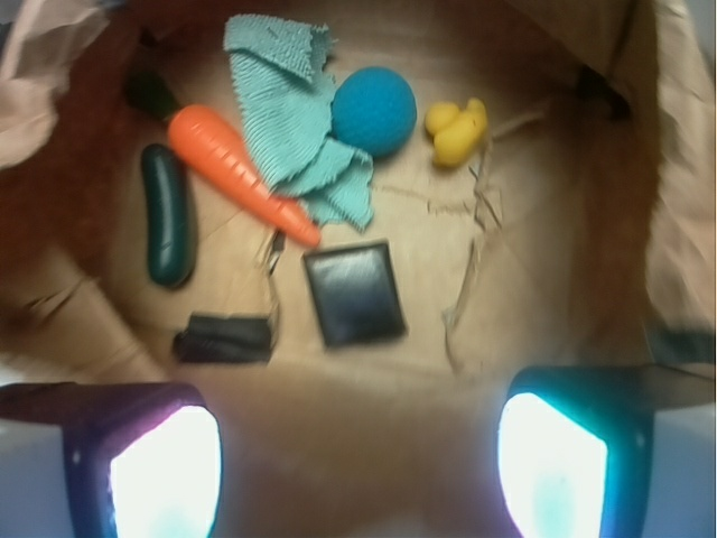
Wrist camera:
What's the depth of the spot at (x=617, y=112) in this frame? A rough figure will do. Write numbers in words.
Sixteen centimetres
For my depth test, please say which of the spot at (x=586, y=40) and the spot at (x=416, y=454) is the farther object.
The spot at (x=416, y=454)
Depth reading at the spot at (x=497, y=397)? A rough figure will do. Write numbers in words.
Nineteen centimetres
Is the separation between the spot at (x=348, y=130) and the camera under 7.4 centimetres?
No
Tell me how far into the scene the spot at (x=109, y=90) sits, measured from the camera. A rough figure will do. Write numbers in words.
Nineteen centimetres
How far do you reckon the spot at (x=416, y=454) is from the spot at (x=109, y=90)? A rough figure will do. Write numbers in words.
Twenty-five centimetres
How far into the scene is the spot at (x=620, y=145), counting from the camera? A rough figure will do. Write numbers in words.
Seventeen centimetres
I'm wondering how far the spot at (x=586, y=40) is from the spot at (x=348, y=130). A rough figure will do. Write numbers in words.
Eleven centimetres
